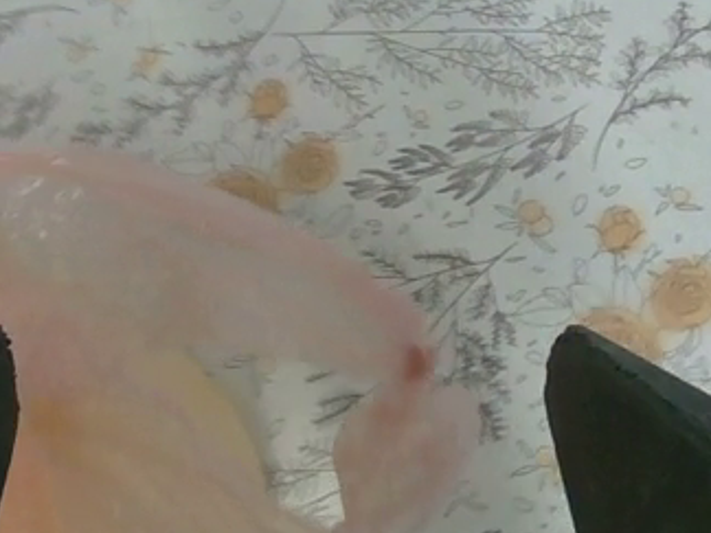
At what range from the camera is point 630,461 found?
11.7 cm

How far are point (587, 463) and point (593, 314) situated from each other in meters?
0.30

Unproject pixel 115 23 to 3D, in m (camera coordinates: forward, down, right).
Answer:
(0.476, -0.125, -0.124)

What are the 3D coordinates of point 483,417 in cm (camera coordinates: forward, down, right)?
(42.2, 6.6, 5.5)

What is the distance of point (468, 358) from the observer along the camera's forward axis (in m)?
0.43

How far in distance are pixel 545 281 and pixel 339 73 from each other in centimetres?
13.8

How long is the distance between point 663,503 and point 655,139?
0.35m

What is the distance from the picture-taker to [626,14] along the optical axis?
441 mm

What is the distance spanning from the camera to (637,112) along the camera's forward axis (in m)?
0.43

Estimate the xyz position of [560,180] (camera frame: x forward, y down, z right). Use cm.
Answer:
(43.3, -3.9, 9.1)

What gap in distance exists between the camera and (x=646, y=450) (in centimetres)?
11.2

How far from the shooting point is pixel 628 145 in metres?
0.43

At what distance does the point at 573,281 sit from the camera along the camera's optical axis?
1.396ft

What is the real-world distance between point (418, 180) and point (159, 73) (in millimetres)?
142

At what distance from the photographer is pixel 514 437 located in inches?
16.50

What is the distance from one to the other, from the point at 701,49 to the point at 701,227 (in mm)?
82

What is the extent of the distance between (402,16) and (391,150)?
67mm

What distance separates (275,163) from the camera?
452 mm
